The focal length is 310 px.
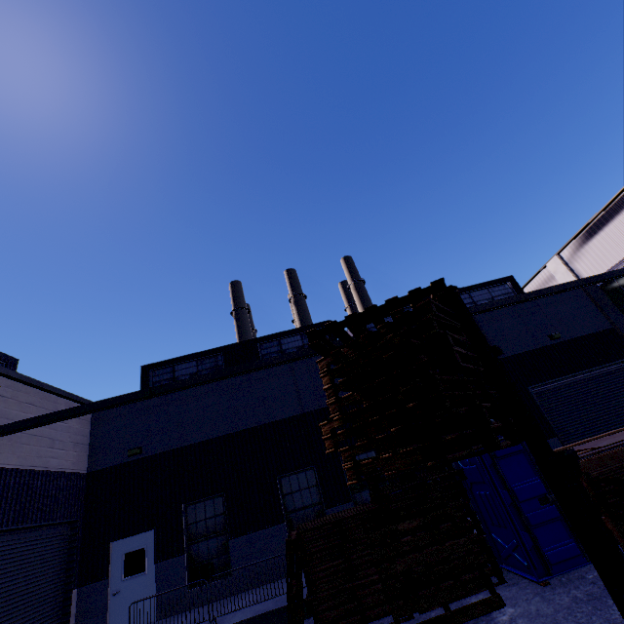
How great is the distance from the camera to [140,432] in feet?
41.5

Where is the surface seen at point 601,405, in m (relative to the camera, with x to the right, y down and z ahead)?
(12.17, 3.92, 13.13)

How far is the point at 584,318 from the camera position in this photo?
14867 millimetres

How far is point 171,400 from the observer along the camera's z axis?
13.3m

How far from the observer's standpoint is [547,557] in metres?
6.05

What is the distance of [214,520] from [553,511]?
10345mm

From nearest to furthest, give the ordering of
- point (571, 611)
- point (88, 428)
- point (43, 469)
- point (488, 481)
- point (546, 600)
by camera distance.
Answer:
point (571, 611) < point (546, 600) < point (488, 481) < point (43, 469) < point (88, 428)

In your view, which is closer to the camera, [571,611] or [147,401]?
[571,611]

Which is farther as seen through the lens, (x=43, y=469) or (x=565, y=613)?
(x=43, y=469)

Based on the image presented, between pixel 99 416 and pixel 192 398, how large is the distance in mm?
3808

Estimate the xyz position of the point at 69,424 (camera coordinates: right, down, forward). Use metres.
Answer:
(-9.06, 4.21, 11.67)

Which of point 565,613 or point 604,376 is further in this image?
point 604,376

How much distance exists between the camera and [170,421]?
12836 millimetres

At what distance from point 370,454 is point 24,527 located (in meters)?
11.1

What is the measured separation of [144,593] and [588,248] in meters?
23.8

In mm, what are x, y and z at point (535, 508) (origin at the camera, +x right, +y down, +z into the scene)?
(4631, 4066, 6457)

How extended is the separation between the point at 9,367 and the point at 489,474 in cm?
1792

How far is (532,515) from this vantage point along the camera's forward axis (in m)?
6.38

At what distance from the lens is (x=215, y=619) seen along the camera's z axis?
26.0ft

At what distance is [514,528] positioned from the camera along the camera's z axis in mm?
6312

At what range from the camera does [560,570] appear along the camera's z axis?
596cm

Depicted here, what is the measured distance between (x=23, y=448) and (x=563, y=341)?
21.1m

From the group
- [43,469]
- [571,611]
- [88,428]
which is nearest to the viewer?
[571,611]
